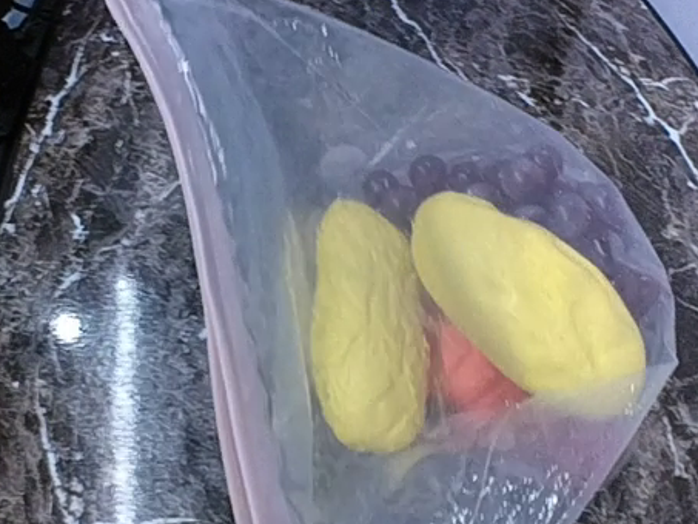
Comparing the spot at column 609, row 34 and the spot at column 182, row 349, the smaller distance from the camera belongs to the spot at column 182, row 349.
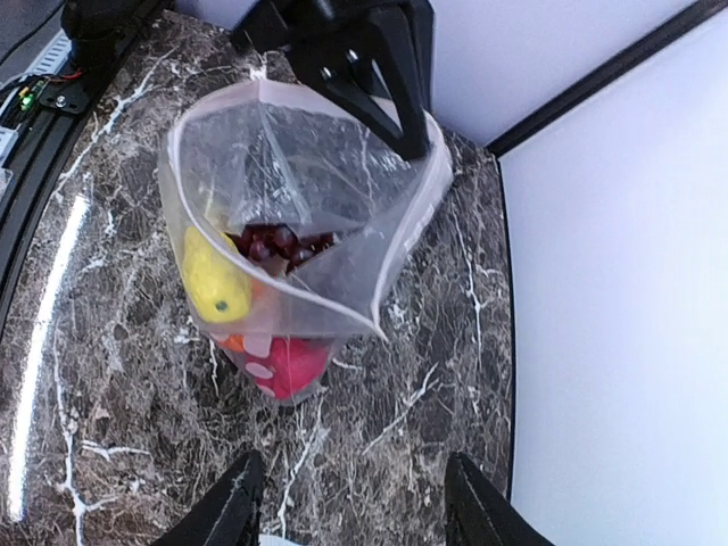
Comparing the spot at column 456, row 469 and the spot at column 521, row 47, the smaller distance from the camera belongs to the spot at column 456, row 469.
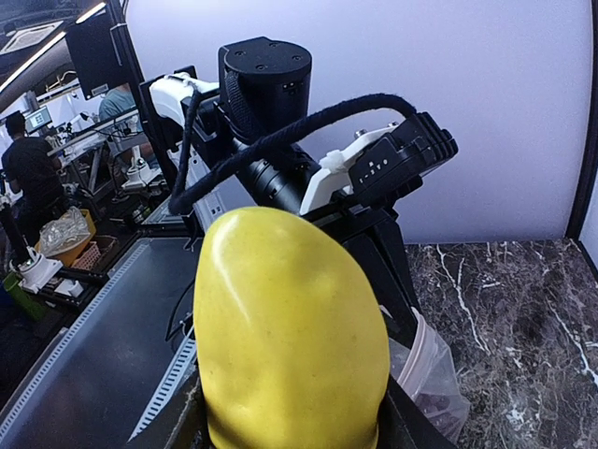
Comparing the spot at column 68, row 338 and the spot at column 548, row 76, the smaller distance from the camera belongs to the spot at column 548, row 76.
